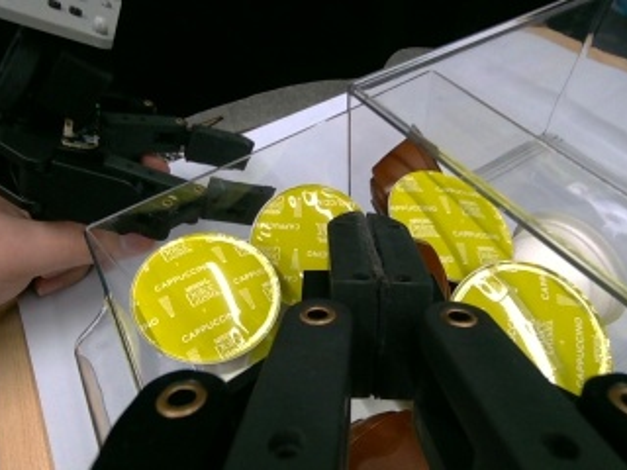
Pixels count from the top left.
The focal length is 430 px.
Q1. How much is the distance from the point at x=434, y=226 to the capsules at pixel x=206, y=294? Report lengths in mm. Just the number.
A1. 88

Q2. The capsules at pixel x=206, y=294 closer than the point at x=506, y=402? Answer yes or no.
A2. No.

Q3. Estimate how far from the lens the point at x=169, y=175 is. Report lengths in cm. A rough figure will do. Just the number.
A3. 19

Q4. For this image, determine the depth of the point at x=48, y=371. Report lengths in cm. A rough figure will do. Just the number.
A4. 23

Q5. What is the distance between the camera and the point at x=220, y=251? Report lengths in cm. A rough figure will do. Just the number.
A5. 16

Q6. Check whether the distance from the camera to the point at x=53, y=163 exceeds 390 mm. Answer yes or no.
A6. No.

